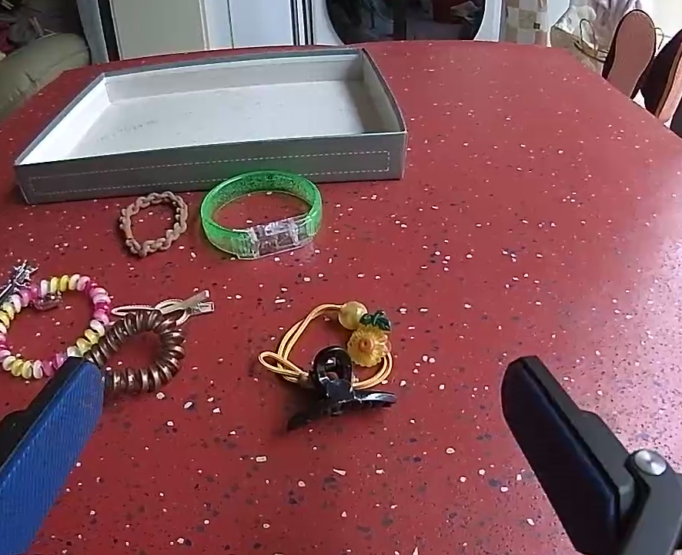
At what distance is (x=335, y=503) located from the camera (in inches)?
6.38

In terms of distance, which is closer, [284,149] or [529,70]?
[284,149]

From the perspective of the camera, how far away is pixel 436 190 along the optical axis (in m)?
0.31

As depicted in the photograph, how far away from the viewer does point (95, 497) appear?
155 millimetres

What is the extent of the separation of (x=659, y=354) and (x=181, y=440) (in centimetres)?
23.2

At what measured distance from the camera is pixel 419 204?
0.984 ft

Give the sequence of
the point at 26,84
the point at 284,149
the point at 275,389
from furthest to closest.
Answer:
the point at 26,84 → the point at 284,149 → the point at 275,389

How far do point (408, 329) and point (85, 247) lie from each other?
0.666ft

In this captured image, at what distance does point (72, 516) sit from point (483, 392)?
178 millimetres

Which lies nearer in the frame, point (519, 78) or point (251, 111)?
point (251, 111)

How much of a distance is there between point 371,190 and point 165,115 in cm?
22.7

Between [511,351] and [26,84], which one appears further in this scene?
[26,84]

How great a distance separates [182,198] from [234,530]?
22.6cm

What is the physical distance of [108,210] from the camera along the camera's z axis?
29.9 centimetres

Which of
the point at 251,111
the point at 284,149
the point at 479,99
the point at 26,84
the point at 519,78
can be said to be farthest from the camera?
the point at 26,84

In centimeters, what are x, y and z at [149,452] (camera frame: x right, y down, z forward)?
(-7.6, 7.4, 17.4)

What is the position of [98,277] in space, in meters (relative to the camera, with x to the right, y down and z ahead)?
(-0.140, 0.002, 0.250)

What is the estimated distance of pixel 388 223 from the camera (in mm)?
286

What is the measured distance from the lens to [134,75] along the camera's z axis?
1.429ft

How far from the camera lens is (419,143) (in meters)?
0.36

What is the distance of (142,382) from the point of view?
188 millimetres

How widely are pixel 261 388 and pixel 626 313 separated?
19.4 centimetres

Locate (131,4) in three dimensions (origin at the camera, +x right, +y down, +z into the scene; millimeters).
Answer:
(-536, -698, 986)
